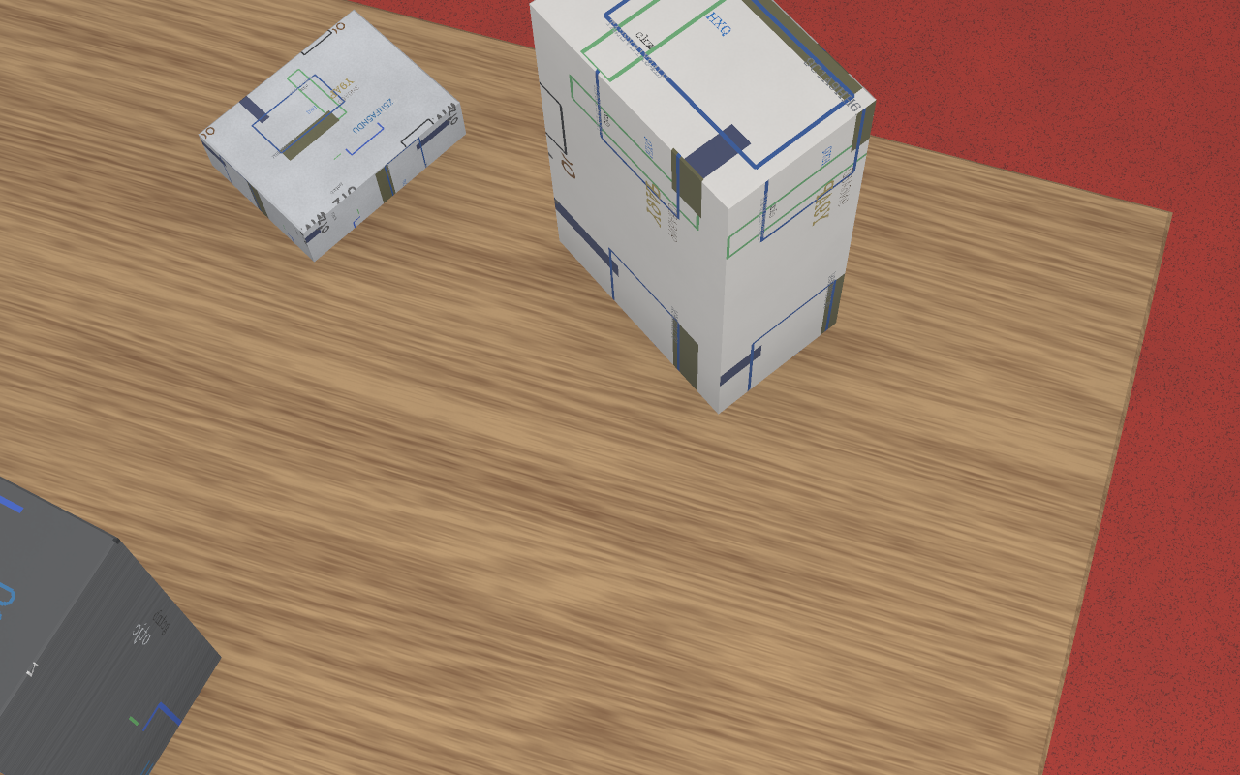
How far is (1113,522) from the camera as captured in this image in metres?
1.35

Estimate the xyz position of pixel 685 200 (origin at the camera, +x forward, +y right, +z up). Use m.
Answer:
(0.597, 0.021, 0.061)

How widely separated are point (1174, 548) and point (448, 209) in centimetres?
77.6

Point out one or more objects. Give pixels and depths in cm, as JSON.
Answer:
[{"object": "box", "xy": [704, 173], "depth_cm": 57.4}]

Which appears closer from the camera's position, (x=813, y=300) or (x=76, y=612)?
(x=76, y=612)

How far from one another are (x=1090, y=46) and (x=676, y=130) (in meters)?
1.03

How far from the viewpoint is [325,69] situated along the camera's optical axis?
0.76 m

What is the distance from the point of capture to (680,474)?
0.71 m

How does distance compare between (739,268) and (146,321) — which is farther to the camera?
(146,321)

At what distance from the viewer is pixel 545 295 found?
29.31 inches

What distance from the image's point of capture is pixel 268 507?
712 mm

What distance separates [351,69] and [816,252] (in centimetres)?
22.6

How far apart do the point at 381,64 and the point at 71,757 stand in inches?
12.29

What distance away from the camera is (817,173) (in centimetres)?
59.7

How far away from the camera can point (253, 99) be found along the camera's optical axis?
0.76 meters

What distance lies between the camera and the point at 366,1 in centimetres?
155.7

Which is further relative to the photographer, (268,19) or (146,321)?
(268,19)

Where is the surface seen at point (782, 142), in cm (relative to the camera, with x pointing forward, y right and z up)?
(57.7, 5.1, 7.7)
